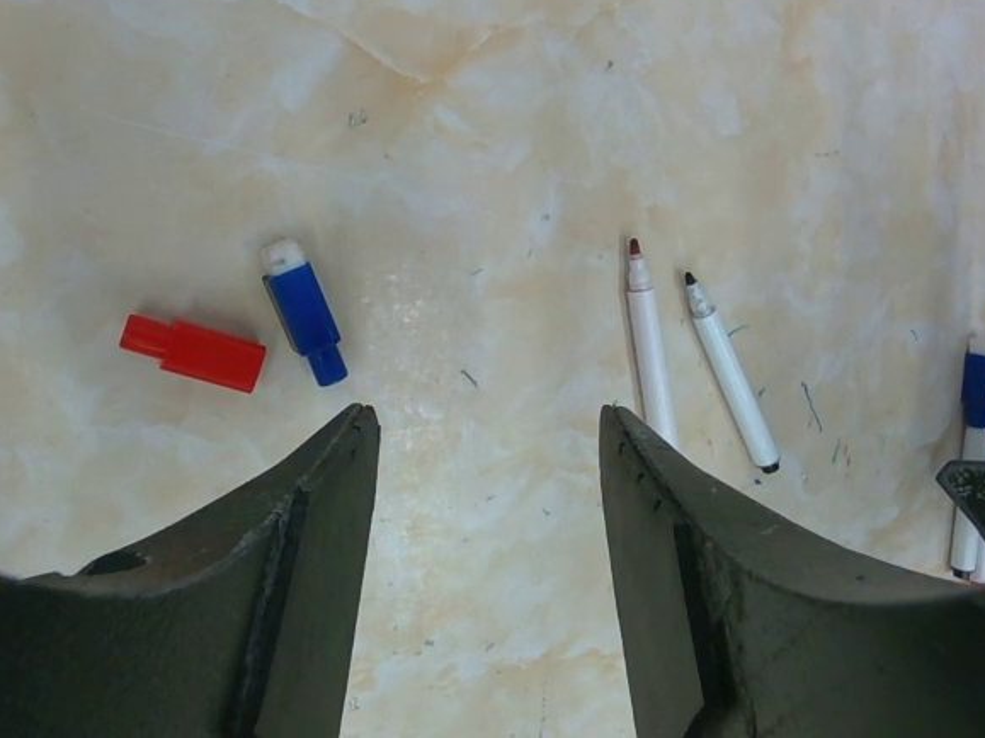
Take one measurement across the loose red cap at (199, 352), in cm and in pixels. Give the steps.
Actual size ≈ 3.4 cm
Edges: (124, 331), (260, 370)
Size in pixels = √((260 − 124)² + (370 − 331)²) = 141 px
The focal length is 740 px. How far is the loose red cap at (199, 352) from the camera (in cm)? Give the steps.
Depth = focal length × actual size ÷ size in pixels = 740 × 3.4 ÷ 141 = 17.8 cm
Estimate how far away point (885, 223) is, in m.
0.303
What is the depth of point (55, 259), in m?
0.177
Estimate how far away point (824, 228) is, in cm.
28.8
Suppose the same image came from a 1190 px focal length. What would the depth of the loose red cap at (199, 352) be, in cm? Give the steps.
Depth = focal length × actual size ÷ size in pixels = 1190 × 3.4 ÷ 141 = 28.7 cm
